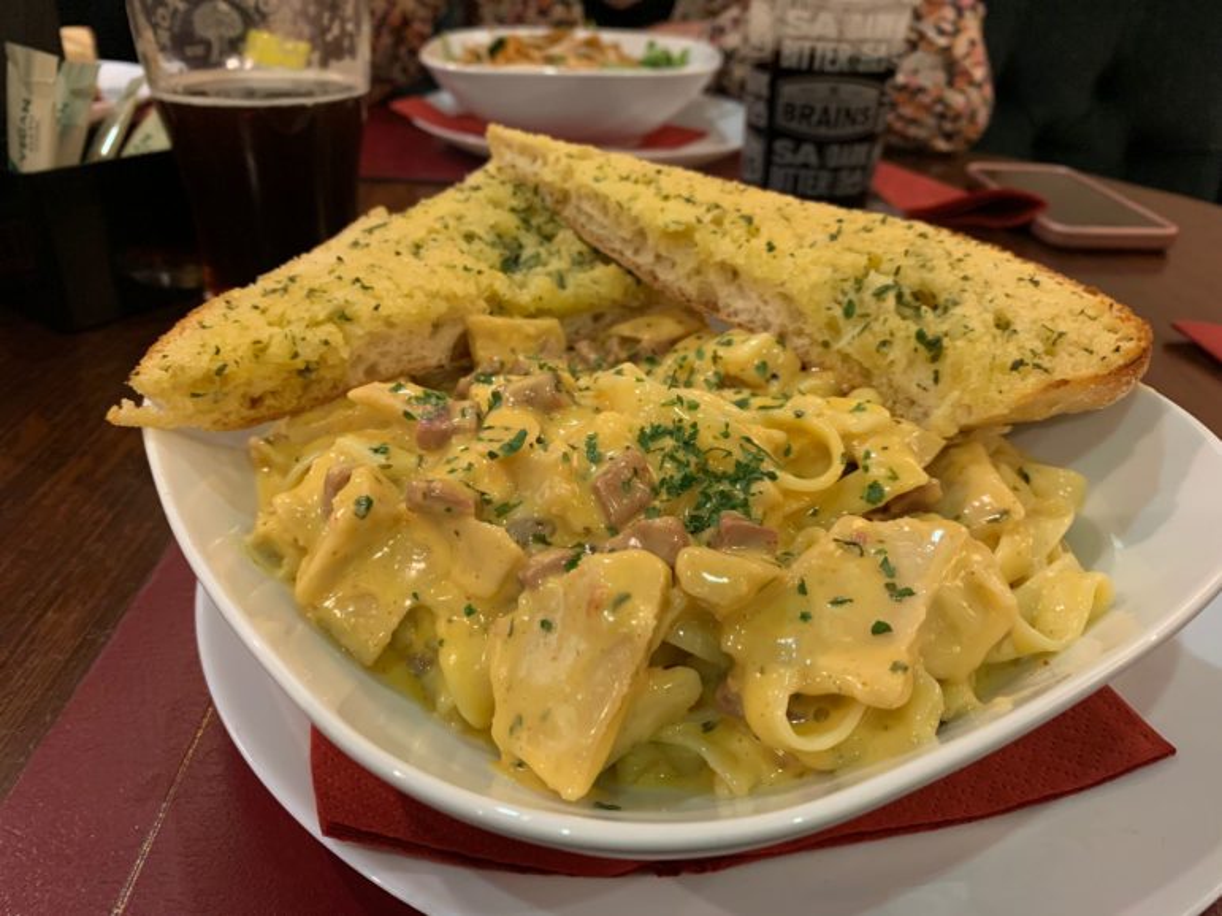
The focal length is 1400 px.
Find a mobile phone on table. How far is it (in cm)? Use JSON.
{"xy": [1078, 208], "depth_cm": 86.5}
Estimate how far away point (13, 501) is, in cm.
57.5
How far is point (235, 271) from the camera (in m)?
0.70
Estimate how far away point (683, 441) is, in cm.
49.0
